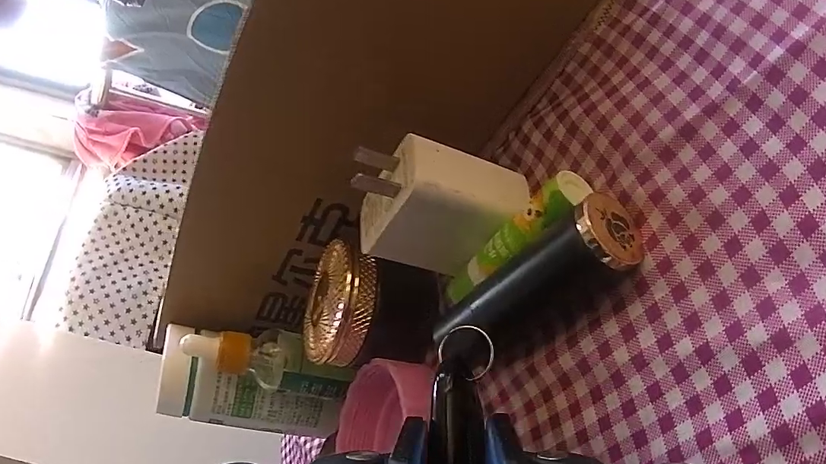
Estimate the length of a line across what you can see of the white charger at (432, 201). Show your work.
Real size ≈ 4.2 cm
Opposite edges: (412, 264), (451, 148)
Size in pixels = sqrt((451 - 412)^2 + (264 - 148)^2) = 122 px
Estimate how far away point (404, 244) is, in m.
0.19
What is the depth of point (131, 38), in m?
1.43
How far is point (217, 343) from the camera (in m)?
0.25
